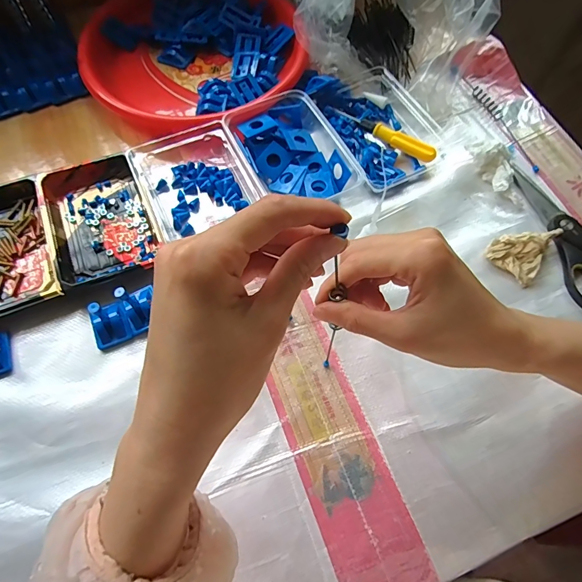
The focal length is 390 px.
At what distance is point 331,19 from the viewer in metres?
0.508

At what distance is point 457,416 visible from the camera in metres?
0.361

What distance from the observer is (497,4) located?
492 millimetres

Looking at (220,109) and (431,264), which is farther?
(220,109)

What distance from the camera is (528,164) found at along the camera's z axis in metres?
0.485

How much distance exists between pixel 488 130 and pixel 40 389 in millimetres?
603

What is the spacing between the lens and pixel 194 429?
16.4 centimetres

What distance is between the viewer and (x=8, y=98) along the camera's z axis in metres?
0.514

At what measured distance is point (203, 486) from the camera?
1.075 ft

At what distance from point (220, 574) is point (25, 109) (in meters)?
0.595

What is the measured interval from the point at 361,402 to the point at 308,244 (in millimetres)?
222

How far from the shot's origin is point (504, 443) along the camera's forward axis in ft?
1.155

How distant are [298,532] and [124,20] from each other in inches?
27.21

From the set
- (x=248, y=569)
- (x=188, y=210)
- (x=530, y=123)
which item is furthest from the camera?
(x=530, y=123)

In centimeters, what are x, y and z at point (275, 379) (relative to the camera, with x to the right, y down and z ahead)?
(-1.5, 8.6, 37.4)

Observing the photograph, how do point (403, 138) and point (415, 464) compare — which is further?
point (403, 138)

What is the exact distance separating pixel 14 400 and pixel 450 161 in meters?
0.549

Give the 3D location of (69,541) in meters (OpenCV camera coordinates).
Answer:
(-0.105, 0.118, 0.184)

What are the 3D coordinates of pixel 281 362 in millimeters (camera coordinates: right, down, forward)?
(-9, 70, 382)

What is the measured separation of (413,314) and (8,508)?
36.4 cm

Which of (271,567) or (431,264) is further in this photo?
(271,567)

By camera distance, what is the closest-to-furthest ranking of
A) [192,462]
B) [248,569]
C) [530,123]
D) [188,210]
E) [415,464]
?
[192,462]
[248,569]
[415,464]
[188,210]
[530,123]

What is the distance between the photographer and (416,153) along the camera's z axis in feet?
1.555
